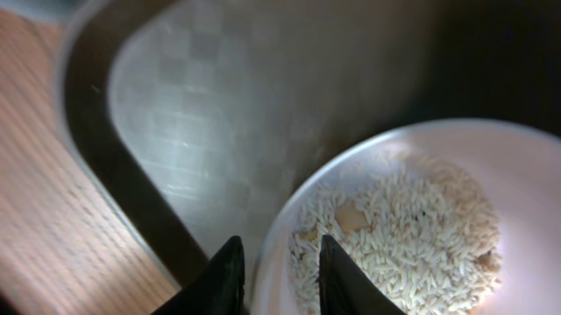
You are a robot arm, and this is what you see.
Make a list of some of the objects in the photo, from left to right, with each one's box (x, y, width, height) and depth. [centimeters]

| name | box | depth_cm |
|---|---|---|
| dark gray tray | [59, 0, 502, 285] | 12.8 |
| rice-coated food | [289, 153, 212, 162] | 12.0 |

